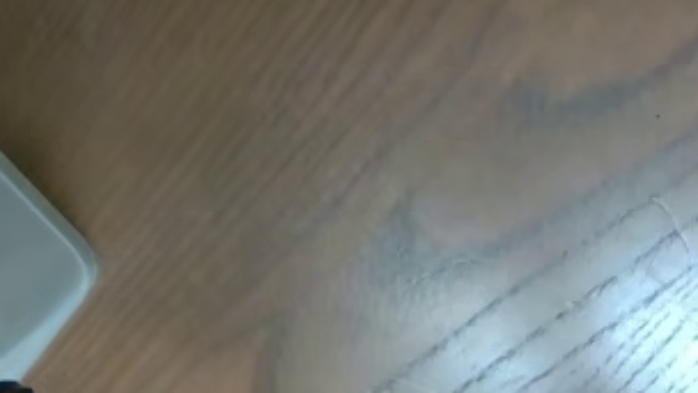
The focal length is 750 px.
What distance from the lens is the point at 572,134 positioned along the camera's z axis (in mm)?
254

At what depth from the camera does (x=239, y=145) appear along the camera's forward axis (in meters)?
0.28

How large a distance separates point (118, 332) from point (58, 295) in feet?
0.09

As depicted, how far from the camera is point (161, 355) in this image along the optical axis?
312mm

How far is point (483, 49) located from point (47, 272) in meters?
0.19

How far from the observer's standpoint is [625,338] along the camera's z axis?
277 millimetres

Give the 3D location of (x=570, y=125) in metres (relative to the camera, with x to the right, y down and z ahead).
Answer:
(0.077, -0.025, 0.254)

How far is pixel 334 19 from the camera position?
25.5 centimetres

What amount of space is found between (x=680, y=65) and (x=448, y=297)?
117 millimetres

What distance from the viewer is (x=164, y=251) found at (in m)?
0.30

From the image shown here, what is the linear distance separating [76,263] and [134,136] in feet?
0.19

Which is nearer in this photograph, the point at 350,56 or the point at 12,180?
the point at 350,56

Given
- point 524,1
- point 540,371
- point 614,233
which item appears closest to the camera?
point 524,1

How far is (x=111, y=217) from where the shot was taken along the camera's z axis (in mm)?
295

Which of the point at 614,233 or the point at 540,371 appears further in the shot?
the point at 540,371

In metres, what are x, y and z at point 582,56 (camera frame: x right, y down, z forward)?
(0.079, -0.047, 0.245)

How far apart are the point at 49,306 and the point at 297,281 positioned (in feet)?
0.34

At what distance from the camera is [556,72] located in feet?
0.81

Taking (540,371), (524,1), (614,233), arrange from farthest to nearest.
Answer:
(540,371) → (614,233) → (524,1)

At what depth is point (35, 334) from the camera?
0.32 meters

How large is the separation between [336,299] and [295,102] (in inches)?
3.10

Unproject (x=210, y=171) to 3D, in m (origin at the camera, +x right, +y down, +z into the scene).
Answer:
(-0.051, -0.010, 0.281)

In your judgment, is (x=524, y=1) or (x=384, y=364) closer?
(x=524, y=1)
